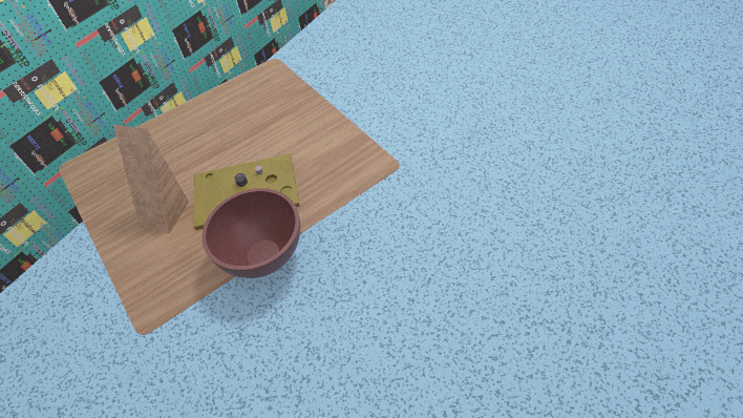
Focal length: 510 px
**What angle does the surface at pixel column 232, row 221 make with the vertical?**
25 deg

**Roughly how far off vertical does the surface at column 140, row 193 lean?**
21 deg

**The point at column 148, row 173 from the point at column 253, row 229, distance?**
15.7 cm

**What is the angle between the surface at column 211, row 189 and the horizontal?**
0 deg

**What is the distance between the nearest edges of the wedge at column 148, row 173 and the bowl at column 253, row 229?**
8.9 cm

